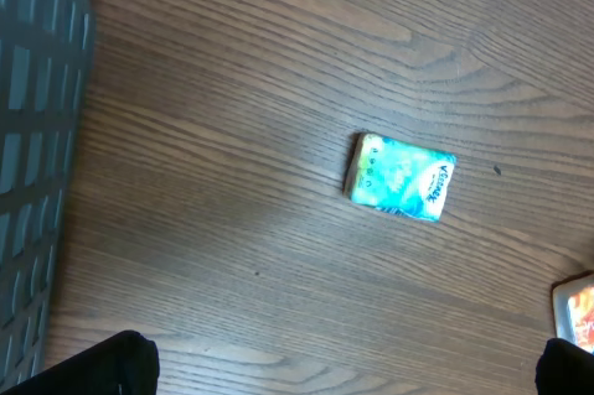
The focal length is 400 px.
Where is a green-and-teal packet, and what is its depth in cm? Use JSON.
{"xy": [398, 173], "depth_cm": 29.8}
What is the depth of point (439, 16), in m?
0.311
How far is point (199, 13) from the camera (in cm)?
28.0
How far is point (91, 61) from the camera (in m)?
0.271
